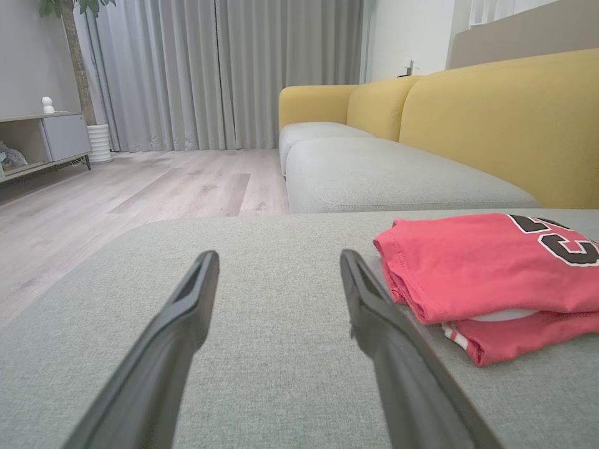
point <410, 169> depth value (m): 0.8
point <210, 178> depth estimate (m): 2.3
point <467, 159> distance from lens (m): 1.1
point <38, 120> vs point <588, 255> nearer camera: point <588, 255>
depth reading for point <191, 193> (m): 1.9
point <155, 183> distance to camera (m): 2.2
